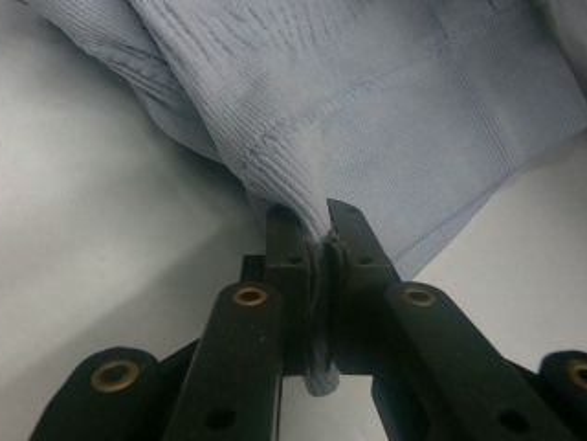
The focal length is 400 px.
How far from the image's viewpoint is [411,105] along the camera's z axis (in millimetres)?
175

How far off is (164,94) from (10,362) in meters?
0.078

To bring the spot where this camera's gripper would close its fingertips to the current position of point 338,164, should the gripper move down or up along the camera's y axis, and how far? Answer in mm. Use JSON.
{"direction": "up", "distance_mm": 28}

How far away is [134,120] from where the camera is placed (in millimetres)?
117

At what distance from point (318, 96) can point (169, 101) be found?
2.49 inches

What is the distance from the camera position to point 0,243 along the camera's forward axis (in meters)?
0.102

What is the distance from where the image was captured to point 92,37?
0.099m

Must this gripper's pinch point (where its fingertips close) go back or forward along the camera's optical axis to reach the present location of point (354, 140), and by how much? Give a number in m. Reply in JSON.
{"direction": "forward", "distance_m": 0.042}

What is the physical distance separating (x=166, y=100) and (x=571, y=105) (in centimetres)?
19.9

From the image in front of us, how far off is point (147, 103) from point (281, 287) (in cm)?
6.8

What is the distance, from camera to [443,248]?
0.142 m

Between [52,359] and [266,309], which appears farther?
[52,359]

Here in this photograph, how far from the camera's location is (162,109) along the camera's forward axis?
0.364 ft

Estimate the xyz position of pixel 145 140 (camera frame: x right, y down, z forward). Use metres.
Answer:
(-0.043, -0.023, 0.114)

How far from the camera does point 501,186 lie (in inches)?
6.72

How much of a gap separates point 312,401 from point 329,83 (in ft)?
0.379

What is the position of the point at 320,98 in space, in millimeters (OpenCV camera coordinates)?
(10, -47, 153)

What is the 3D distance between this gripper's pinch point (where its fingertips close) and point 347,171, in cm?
4.4

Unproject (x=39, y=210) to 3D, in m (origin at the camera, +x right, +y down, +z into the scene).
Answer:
(-0.071, -0.003, 0.108)

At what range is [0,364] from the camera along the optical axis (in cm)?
9.2

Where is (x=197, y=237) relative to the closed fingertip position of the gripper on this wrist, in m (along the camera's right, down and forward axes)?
(-0.033, -0.002, 0.006)

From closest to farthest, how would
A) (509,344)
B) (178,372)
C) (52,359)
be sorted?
(178,372) → (52,359) → (509,344)

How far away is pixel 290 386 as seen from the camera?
105 millimetres

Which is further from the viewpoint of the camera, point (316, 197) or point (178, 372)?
point (316, 197)

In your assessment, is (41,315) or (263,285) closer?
(263,285)

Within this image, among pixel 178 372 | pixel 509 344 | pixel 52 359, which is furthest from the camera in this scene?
pixel 509 344

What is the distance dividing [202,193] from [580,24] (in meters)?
0.227
